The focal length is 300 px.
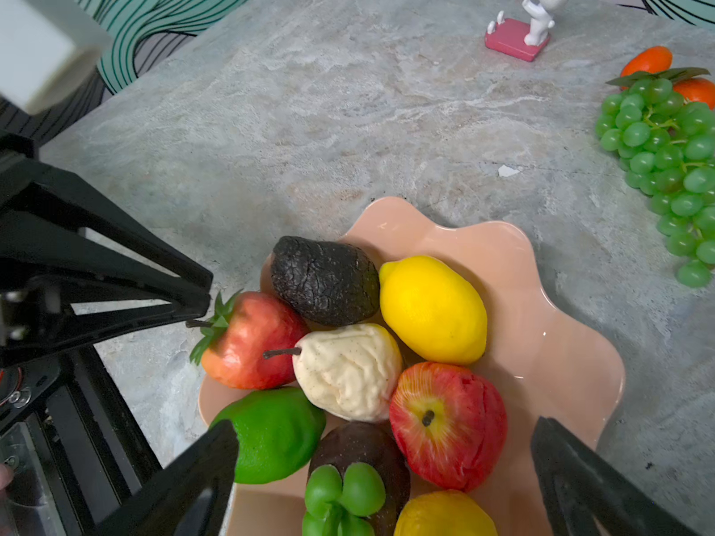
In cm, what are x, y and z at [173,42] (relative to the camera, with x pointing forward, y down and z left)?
(56.0, -37.5, 32.4)

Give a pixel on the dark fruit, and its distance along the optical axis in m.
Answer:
(361, 454), 0.165 m

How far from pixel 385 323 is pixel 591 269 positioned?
187 millimetres

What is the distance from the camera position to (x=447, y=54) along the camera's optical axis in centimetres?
39.3

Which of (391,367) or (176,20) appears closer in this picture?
(391,367)

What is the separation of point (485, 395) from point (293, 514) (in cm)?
13.7

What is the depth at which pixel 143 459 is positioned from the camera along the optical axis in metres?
0.268

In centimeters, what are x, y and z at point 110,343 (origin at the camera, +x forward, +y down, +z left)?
(31.8, 6.9, 24.0)

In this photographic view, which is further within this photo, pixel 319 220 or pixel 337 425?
pixel 319 220

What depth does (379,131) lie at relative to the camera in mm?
361

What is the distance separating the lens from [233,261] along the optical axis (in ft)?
1.076

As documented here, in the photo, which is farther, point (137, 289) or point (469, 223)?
point (469, 223)

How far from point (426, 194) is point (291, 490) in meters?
0.262

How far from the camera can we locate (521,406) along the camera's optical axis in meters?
0.197

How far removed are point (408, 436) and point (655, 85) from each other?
1.104 feet

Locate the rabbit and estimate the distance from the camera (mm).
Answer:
[517,36], 361 mm

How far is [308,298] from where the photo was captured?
194mm

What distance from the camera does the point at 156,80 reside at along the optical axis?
1.630 feet

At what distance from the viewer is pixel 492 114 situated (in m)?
0.336
